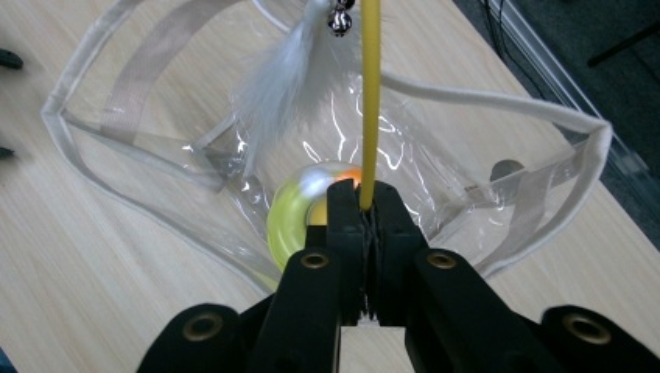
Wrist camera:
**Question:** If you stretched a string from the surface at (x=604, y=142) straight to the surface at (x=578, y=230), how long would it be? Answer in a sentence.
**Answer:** The surface at (x=604, y=142) and the surface at (x=578, y=230) are 273 mm apart.

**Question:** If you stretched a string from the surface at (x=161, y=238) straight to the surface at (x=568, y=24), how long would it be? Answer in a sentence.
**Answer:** The surface at (x=161, y=238) and the surface at (x=568, y=24) are 1360 mm apart.

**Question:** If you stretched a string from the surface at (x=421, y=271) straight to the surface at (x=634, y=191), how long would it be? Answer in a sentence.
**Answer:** The surface at (x=421, y=271) and the surface at (x=634, y=191) are 1365 mm apart.

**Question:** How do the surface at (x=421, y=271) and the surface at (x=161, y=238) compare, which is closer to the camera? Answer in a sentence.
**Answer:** In this photo, of the surface at (x=421, y=271) and the surface at (x=161, y=238), the one closer to the camera is the surface at (x=421, y=271).

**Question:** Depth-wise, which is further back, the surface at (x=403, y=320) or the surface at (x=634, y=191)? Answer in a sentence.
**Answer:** Comparing the surface at (x=403, y=320) with the surface at (x=634, y=191), the object at greater depth is the surface at (x=634, y=191).

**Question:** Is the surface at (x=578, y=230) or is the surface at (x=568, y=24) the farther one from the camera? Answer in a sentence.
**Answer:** Looking at the surface at (x=578, y=230) and the surface at (x=568, y=24), the one further back is the surface at (x=568, y=24).

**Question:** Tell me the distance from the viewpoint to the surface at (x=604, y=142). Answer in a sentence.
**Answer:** Seen from the camera, the surface at (x=604, y=142) lies at a depth of 156 mm.

